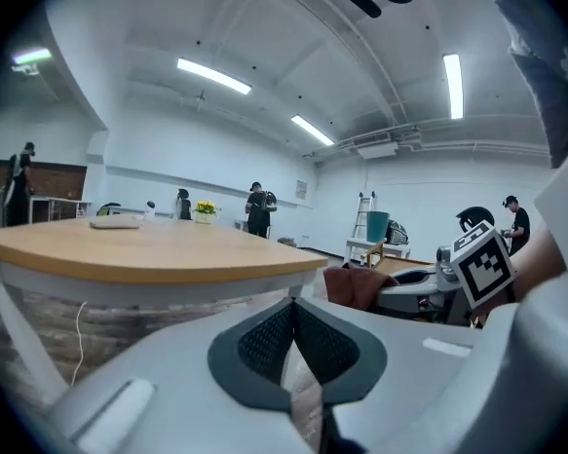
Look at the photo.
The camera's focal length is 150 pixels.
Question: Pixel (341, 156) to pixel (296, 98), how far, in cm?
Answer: about 224.6 centimetres

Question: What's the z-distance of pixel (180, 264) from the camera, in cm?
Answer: about 19.8 centimetres

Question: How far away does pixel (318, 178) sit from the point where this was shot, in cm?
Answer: about 485.8 centimetres

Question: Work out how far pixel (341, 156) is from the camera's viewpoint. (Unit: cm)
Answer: about 405.9 centimetres

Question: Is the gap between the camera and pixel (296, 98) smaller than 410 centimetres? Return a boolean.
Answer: true

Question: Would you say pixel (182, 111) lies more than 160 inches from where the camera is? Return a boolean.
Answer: false

